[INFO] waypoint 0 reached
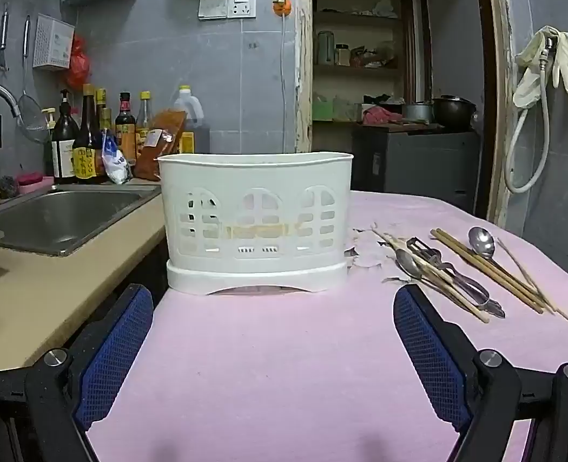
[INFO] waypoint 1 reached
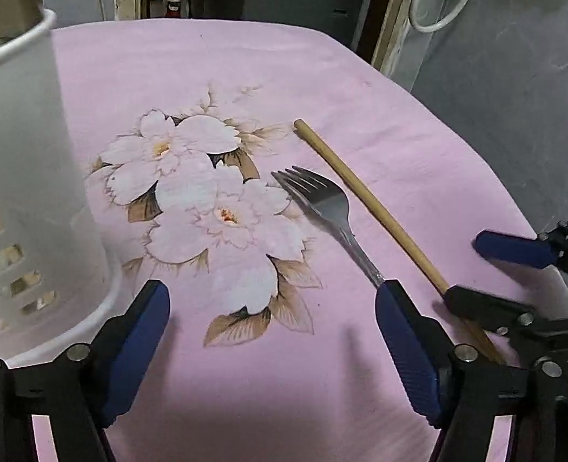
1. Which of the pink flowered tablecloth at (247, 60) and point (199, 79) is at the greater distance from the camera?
the pink flowered tablecloth at (247, 60)
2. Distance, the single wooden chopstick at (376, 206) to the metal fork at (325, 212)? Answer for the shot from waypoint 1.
about 41 millimeters
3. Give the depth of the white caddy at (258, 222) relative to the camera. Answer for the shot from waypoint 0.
about 296 millimeters
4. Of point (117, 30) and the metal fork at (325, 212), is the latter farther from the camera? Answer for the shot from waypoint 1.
no
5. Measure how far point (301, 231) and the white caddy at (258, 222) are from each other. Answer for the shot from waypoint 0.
about 42 millimeters
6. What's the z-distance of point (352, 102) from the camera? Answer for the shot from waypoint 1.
about 298 millimeters
